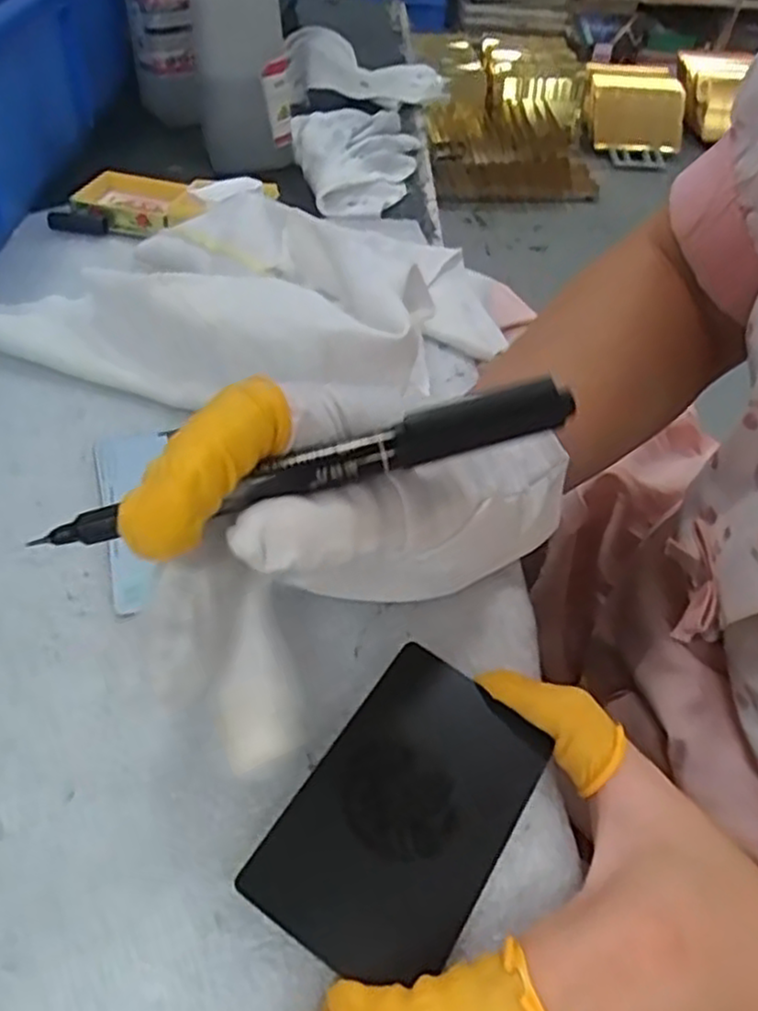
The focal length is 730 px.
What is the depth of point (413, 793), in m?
0.20
